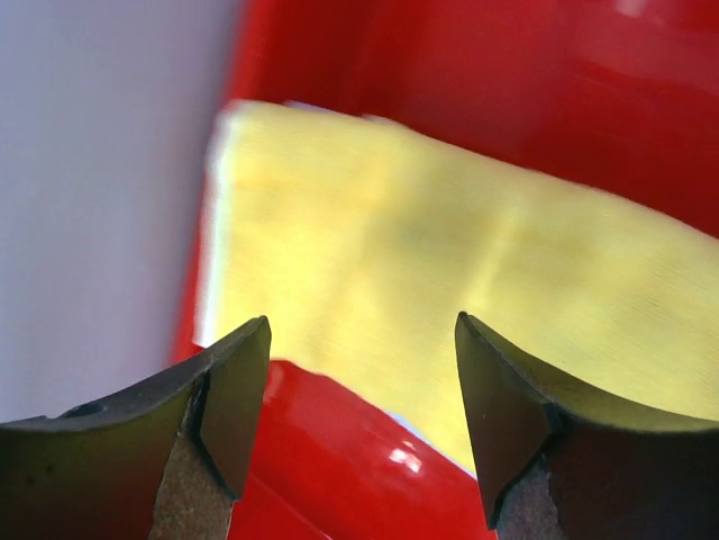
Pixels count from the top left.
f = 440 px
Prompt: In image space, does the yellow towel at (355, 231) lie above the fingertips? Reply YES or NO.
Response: YES

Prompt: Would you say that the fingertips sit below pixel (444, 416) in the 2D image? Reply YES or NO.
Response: NO

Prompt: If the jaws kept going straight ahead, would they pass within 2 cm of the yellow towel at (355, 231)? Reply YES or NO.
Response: YES

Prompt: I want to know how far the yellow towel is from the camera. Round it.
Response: 19 cm

